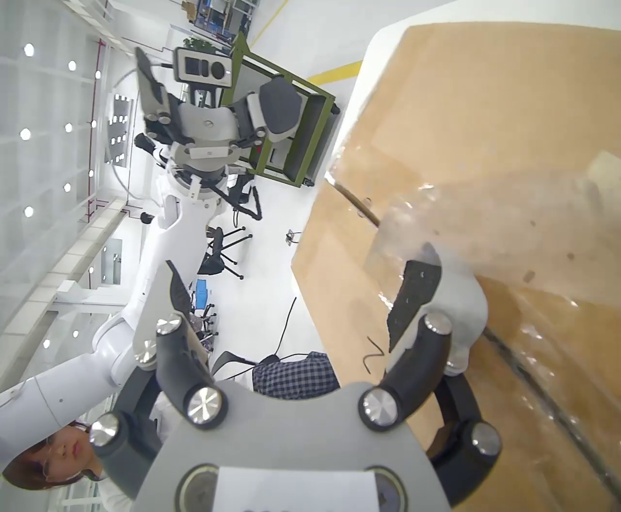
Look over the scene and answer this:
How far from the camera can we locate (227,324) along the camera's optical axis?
3245mm

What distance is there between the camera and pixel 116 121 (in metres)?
5.048

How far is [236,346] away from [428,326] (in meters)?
3.124

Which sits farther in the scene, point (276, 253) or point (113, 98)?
point (113, 98)

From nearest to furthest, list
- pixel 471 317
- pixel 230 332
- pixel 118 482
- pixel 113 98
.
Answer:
pixel 118 482, pixel 471 317, pixel 230 332, pixel 113 98

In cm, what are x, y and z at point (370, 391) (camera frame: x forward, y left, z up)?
(5.8, -1.9, -3.7)

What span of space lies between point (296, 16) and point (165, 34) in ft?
12.519

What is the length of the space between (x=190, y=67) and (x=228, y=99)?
1.298 meters

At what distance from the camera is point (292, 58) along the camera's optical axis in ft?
8.218

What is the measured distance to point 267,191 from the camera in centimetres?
271.1

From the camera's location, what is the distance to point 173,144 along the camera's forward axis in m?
0.229

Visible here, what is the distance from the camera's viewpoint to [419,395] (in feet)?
0.197

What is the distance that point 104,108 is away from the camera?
16.231 ft

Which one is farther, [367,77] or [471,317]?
[367,77]

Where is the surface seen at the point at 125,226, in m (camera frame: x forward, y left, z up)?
(5.432, 4.068, 0.495)

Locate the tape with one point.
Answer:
[486,219]

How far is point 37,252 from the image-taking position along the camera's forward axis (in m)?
4.248

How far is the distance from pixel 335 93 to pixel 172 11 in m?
4.992
